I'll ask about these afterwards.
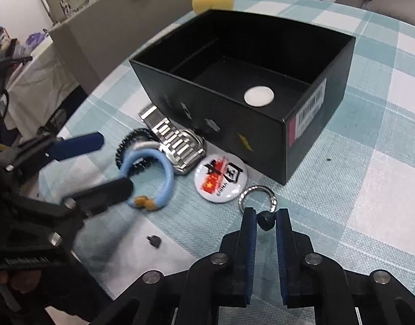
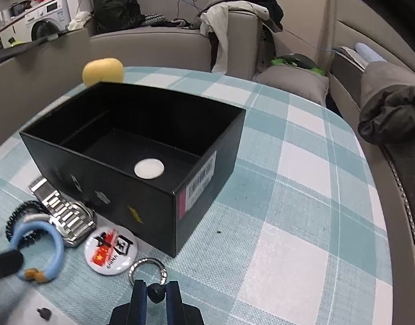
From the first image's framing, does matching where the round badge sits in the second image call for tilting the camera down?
no
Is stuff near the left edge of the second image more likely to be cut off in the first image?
no
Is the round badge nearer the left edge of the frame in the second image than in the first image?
yes
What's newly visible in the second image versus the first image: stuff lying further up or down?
up
